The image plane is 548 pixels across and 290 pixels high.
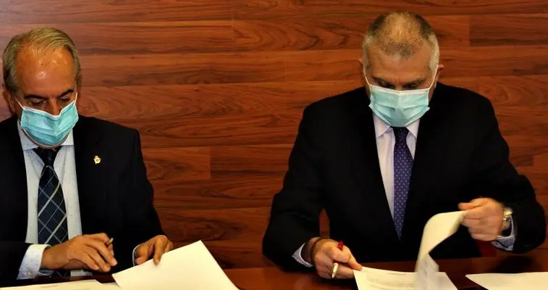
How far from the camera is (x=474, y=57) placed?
4553 millimetres

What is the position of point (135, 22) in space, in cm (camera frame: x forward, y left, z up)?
(430, 64, 57)

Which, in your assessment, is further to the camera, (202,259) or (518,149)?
(518,149)

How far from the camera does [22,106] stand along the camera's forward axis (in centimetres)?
325

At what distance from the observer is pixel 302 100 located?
446 centimetres

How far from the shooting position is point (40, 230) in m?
3.25

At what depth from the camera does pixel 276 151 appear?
4.50 meters

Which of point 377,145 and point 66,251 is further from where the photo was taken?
point 377,145

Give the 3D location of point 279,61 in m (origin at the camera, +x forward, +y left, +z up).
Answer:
(4.43, -0.03, 0.39)

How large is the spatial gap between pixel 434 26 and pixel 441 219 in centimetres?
199

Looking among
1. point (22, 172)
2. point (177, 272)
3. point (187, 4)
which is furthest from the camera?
point (187, 4)

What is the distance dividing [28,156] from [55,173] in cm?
12

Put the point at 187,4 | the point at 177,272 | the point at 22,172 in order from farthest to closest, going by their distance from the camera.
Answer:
the point at 187,4
the point at 22,172
the point at 177,272

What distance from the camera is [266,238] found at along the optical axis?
313 cm

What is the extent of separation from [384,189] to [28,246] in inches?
48.5

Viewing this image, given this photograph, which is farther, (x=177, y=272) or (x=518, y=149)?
(x=518, y=149)

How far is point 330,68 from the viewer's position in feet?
14.7

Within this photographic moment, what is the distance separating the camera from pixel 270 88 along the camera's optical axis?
4.44 metres

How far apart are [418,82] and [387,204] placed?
437 mm

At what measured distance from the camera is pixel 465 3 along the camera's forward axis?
4523 mm

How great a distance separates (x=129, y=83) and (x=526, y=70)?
1940 mm

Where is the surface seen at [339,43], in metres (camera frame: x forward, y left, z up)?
(4.46, -0.31, 0.48)

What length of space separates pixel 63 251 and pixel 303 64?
194cm
